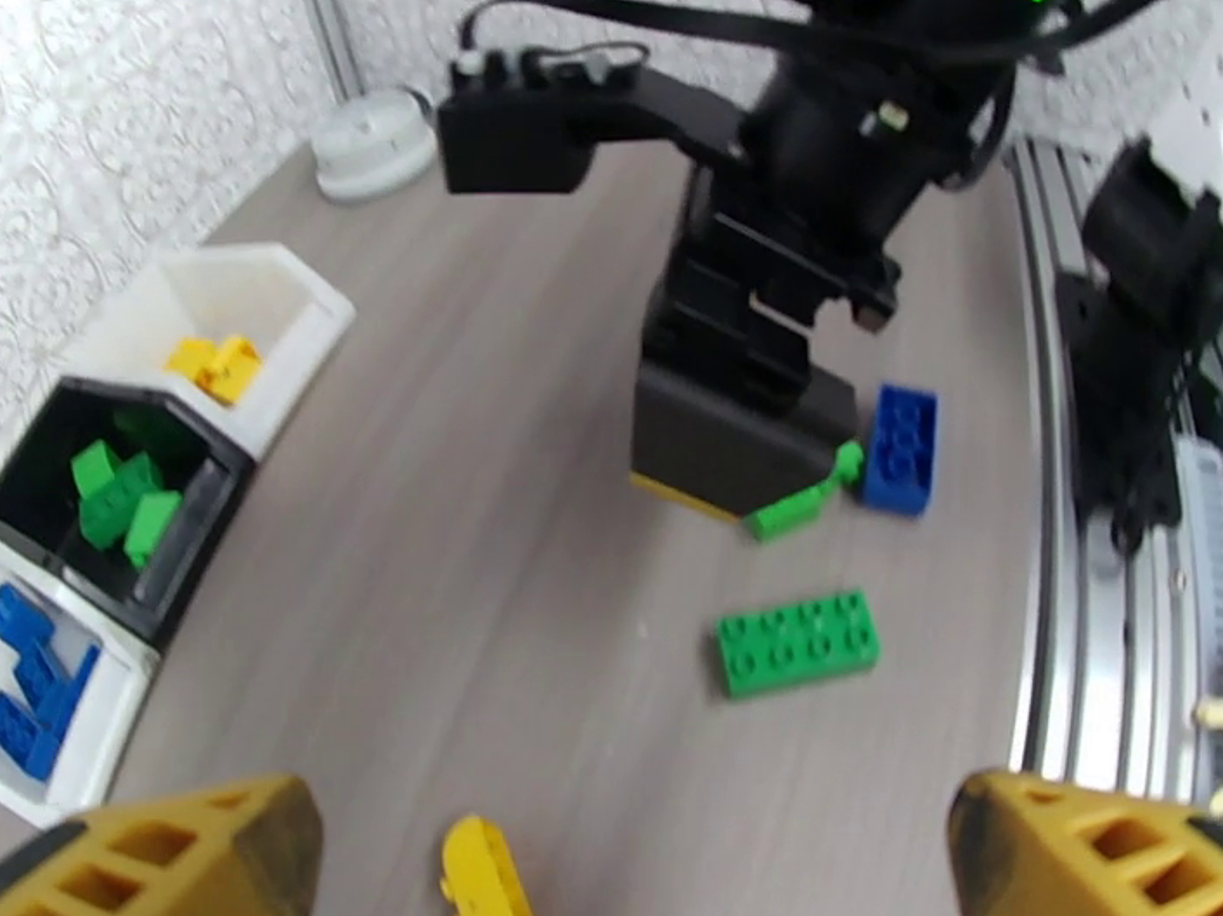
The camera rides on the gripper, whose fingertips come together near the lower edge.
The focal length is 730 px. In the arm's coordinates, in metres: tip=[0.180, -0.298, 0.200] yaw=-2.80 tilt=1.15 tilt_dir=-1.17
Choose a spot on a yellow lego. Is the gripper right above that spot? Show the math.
Yellow lego: at (482, 885)
Where the gripper would land: (685, 907)
Error right in the image ~ -0.071 m
Error up in the image ~ 0.005 m
Image right, in the arm's axes = (cos(yaw), sin(yaw)) = (cos(-2.80), sin(-2.80)) = (-0.942, -0.335)
Image up, in the arm's axes = (-sin(yaw), cos(yaw)) = (0.335, -0.942)
Move = error right * image right + error up * image up = -0.071 * (-0.942, -0.335) + 0.005 * (0.335, -0.942) = (0.069, 0.019) m
New position = tip + move = (0.180, -0.298) + (0.069, 0.019) = (0.249, -0.279) m
Length of the move = sqrt(0.069**2 + 0.019**2) = 0.072 m
Lined up (within 0.02 m)? 0.072 >= 0.02, so no
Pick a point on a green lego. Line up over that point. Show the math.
Green lego: at (794, 645)
Where the gripper would land: (685, 907)
Error right in the image ~ 0.048 m
Error up in the image ~ 0.102 m
Image right, in the arm's axes = (cos(yaw), sin(yaw)) = (cos(-2.80), sin(-2.80)) = (-0.942, -0.335)
Image up, in the arm's axes = (-sin(yaw), cos(yaw)) = (0.335, -0.942)
Move = error right * image right + error up * image up = 0.048 * (-0.942, -0.335) + 0.102 * (0.335, -0.942) = (-0.011, -0.112) m
New position = tip + move = (0.180, -0.298) + (-0.011, -0.112) = (0.169, -0.410) m
Length of the move = sqrt((-0.011)**2 + (-0.112)**2) = 0.113 m
Lined up to begin with (within 0.02 m)? 0.113 >= 0.02, so no
